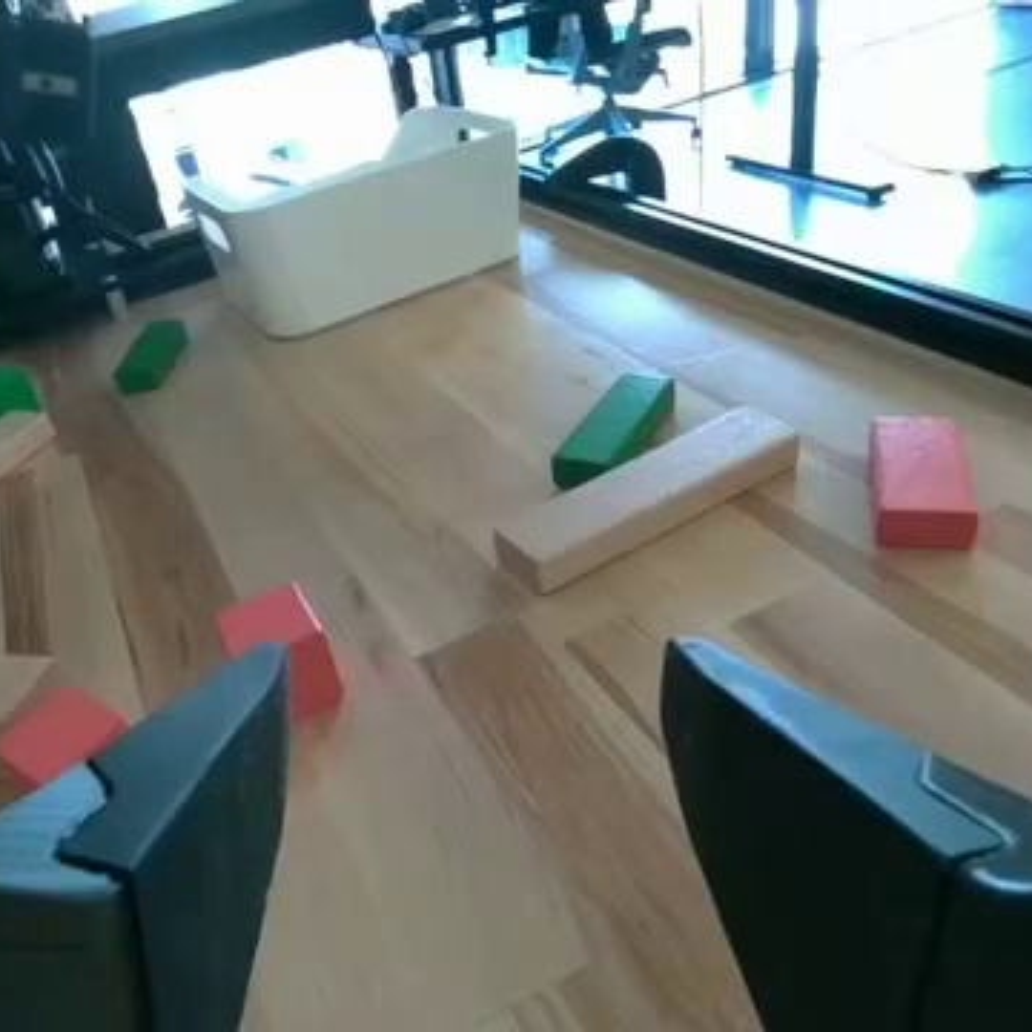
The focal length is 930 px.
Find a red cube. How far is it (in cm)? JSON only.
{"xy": [262, 620], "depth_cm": 29.4}
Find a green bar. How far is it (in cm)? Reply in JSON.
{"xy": [161, 342], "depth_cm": 57.6}
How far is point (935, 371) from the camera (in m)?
0.395
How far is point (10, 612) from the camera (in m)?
0.380
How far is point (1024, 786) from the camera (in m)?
0.229
